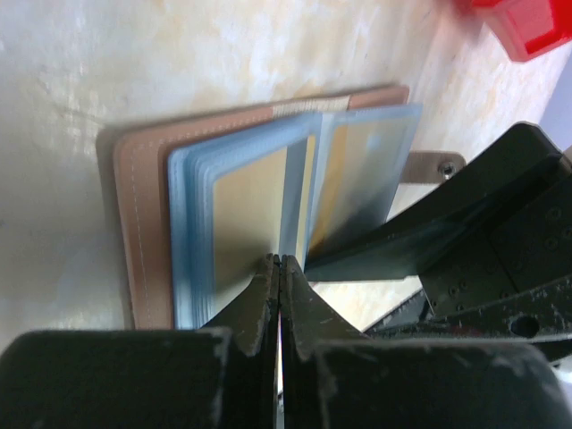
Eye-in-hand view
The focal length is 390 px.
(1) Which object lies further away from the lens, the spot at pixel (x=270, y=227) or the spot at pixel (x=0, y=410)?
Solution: The spot at pixel (x=270, y=227) is the farther one.
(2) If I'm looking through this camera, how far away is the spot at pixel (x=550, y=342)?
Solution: It's 0.143 metres away.
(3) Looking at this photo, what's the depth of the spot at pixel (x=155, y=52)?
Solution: Around 0.096 metres.
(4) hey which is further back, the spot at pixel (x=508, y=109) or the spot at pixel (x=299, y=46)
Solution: The spot at pixel (x=508, y=109) is the more distant one.
